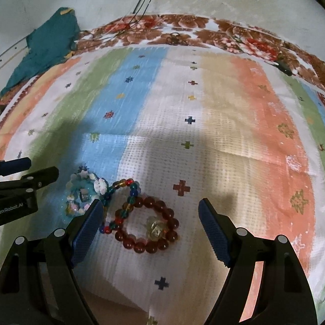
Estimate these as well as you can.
<question>Work out how far point (x=284, y=178) is from the camera's viewpoint. Report lengths in millimetres. Number only.</question>
<answer>176</answer>
<question>Distance from point (x=244, y=194) to point (x=160, y=54) (millimetres)? Number only.</question>
<answer>416</answer>
<question>Quick one: point (x=236, y=122) or point (x=244, y=194), which is farther out from the camera?</question>
<answer>point (x=236, y=122)</answer>
<question>Estimate the distance between the camera and point (x=273, y=121). Report lengths in millimetres. Number only.</question>
<answer>230</answer>
<question>Who's closer to the camera, point (x=78, y=237) or point (x=271, y=204)?</question>
<answer>point (x=78, y=237)</answer>
<question>Estimate how far from the lens point (x=160, y=54) is. Report lengths in millimetres. Number only.</question>
<answer>367</answer>
<question>Report the point-to-point distance between point (x=78, y=237) and point (x=284, y=178). Report lengths in millimetres. Number only.</question>
<answer>254</answer>
<question>Please estimate how far point (x=236, y=122) lies from point (x=271, y=204). Report lengths in millimetres. Number only.</question>
<answer>139</answer>
